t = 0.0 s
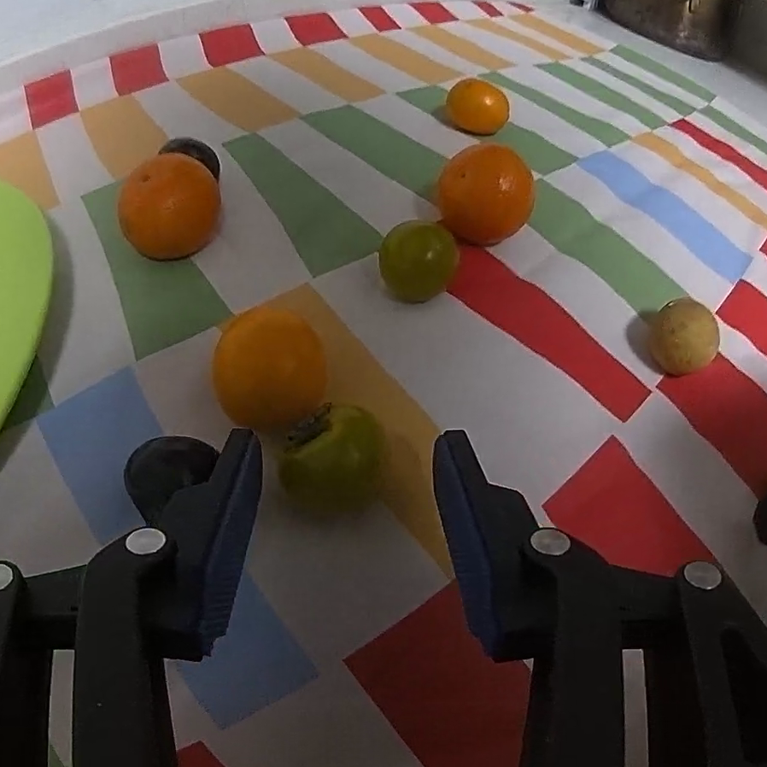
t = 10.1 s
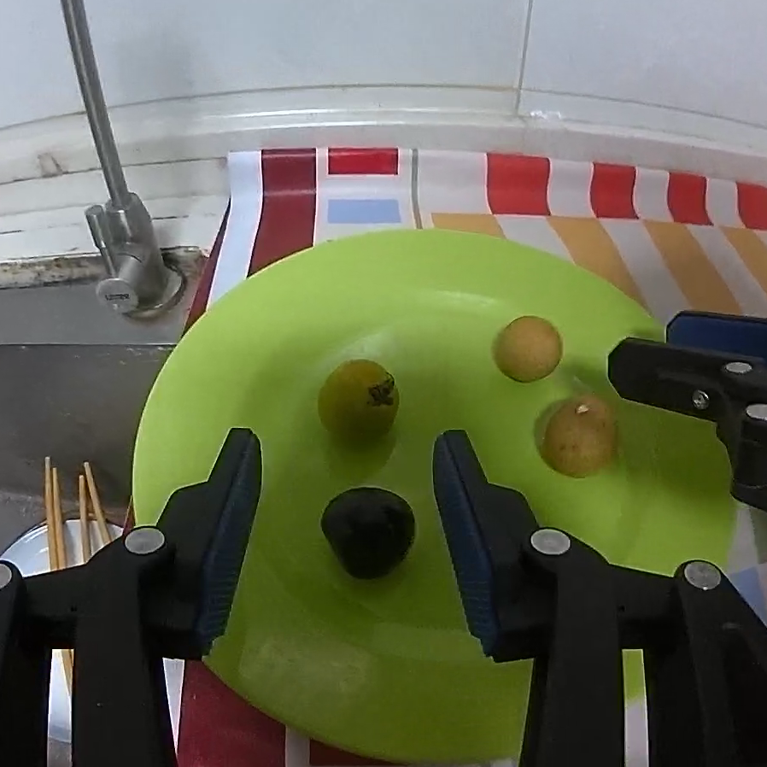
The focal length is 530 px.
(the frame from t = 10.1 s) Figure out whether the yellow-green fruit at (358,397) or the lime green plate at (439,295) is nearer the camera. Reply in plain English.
Between the lime green plate at (439,295) and the yellow-green fruit at (358,397), the one that comes first in depth is the yellow-green fruit.

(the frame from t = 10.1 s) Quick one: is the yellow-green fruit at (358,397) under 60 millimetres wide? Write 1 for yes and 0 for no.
1

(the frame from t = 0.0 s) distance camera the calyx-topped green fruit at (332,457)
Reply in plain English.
The distance from the camera to the calyx-topped green fruit at (332,457) comes out to 120 millimetres.

